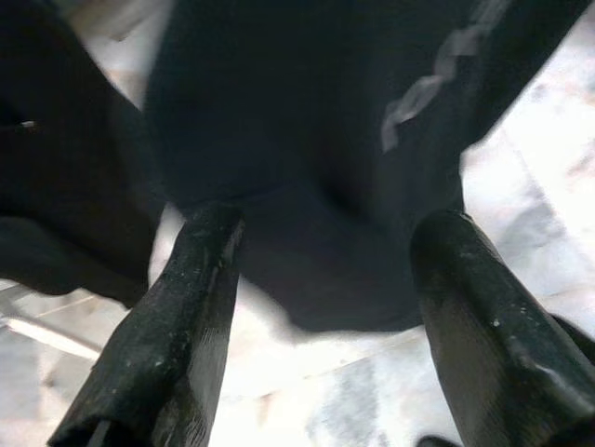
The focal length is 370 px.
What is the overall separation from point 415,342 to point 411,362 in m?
0.04

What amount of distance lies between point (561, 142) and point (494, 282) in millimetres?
983

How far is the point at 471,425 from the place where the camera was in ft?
0.22

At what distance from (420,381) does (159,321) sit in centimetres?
73.5

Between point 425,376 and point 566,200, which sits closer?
point 425,376

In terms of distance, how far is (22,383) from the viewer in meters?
0.89

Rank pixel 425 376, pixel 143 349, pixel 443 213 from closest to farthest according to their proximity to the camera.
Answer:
pixel 143 349, pixel 443 213, pixel 425 376

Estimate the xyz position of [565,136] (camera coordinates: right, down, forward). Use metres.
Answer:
(0.606, -0.205, 0.853)

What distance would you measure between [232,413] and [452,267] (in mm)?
786

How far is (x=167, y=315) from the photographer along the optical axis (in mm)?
60

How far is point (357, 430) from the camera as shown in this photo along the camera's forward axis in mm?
689

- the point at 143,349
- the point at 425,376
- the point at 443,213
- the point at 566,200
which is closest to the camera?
the point at 143,349

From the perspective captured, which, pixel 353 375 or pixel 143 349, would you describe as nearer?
pixel 143 349

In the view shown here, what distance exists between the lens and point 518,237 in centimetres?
79.8

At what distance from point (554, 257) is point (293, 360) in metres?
0.58

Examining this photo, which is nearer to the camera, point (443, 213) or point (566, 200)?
point (443, 213)

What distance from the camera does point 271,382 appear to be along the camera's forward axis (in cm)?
75.7

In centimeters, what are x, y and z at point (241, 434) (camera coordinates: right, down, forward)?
(-11.5, 40.7, 73.1)

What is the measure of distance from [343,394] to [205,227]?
0.72 m

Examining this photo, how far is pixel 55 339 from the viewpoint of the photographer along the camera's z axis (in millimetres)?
624

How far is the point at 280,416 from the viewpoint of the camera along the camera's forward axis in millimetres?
729

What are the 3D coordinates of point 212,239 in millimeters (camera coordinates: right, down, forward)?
(-18, 3, 78)

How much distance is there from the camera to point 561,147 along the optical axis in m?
0.85
